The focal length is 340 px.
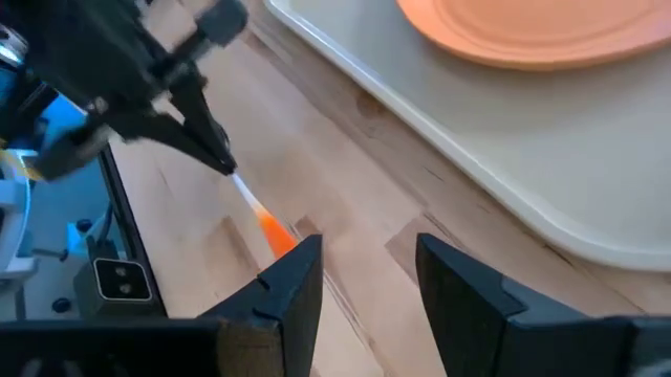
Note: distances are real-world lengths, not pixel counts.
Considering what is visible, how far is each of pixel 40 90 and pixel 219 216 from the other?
0.444m

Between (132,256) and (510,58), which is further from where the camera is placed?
(132,256)

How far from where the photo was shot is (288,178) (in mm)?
295

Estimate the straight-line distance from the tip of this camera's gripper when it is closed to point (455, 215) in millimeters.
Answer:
137

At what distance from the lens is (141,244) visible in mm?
338

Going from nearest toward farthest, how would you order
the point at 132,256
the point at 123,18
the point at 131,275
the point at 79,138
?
the point at 123,18
the point at 79,138
the point at 131,275
the point at 132,256

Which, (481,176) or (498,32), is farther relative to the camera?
(498,32)

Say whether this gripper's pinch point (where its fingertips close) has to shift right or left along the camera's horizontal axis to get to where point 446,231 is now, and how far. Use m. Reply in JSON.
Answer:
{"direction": "right", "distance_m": 0.060}

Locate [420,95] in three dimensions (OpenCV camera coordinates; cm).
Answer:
(6.4, -7.5, 27.1)

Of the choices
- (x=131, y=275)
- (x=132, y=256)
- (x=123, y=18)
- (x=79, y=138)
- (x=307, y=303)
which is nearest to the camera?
(x=307, y=303)

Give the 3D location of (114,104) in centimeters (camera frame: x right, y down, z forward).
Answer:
(-15.2, -5.8, 22.7)

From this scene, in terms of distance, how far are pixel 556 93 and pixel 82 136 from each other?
33.1cm

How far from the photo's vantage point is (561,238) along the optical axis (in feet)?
0.608

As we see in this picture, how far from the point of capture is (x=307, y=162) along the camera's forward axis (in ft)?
0.963

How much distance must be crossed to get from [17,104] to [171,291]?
48.5 cm

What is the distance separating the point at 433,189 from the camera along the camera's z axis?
241mm

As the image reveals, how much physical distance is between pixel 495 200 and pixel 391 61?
0.495 feet

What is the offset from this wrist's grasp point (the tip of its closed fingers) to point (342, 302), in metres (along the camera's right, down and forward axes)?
(-0.009, 0.060, 0.129)

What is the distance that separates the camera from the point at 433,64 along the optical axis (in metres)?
0.277

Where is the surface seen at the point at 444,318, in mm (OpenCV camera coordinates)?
(26, 32, 84)

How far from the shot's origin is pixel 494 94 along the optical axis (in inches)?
9.71

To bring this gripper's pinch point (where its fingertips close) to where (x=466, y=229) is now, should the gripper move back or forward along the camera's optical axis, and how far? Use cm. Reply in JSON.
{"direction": "forward", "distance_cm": 11.3}

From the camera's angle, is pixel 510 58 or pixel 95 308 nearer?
pixel 510 58

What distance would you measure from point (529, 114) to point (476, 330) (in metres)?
0.208

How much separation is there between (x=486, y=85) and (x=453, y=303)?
0.715ft

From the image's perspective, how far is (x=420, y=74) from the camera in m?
0.278

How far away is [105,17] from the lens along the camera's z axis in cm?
19.3
